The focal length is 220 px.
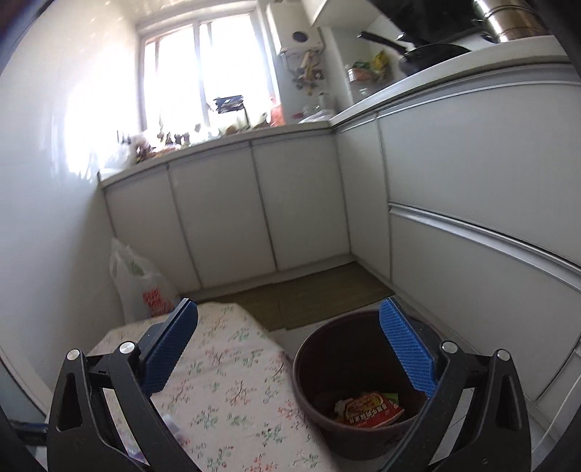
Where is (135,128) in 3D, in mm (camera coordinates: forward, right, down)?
(1247, -1168, -824)

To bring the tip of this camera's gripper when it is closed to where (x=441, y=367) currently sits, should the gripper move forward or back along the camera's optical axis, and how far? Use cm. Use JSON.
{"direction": "back", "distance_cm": 7.3}

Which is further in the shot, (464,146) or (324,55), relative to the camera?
(324,55)

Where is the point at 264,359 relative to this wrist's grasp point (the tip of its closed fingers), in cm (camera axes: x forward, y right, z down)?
(25.0, -5.0, 19.7)

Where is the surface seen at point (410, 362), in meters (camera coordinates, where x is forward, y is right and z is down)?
(0.071, 0.048, 0.051)

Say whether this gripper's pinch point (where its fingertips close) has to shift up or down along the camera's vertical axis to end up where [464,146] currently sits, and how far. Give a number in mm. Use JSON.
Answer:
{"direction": "up", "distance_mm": 234}

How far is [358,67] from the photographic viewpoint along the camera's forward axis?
1.044 m

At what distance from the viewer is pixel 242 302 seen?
3.496 feet

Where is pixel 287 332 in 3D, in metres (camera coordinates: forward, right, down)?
(0.804, -0.012, 0.365)

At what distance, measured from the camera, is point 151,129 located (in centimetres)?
133.1

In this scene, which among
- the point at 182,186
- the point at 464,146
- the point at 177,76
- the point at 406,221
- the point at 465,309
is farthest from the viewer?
the point at 177,76

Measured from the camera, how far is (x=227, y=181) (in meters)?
0.972

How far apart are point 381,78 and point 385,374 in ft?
5.037

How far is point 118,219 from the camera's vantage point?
891mm

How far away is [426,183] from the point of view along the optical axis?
0.516 meters

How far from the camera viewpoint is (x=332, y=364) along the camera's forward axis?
0.401m

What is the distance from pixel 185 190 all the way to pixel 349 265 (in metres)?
0.941

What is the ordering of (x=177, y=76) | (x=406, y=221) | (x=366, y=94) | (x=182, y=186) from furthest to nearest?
(x=177, y=76), (x=366, y=94), (x=182, y=186), (x=406, y=221)

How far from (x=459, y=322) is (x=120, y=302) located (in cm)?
134.1

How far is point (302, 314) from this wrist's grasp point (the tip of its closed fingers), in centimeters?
82.0

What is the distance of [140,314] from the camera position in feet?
2.638

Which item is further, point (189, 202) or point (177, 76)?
point (177, 76)

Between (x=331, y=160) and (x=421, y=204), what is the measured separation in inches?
22.91

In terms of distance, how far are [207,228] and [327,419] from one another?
94.8 centimetres

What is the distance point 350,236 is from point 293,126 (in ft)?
2.043

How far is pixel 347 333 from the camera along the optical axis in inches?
16.02

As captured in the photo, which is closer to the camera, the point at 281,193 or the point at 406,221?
the point at 406,221
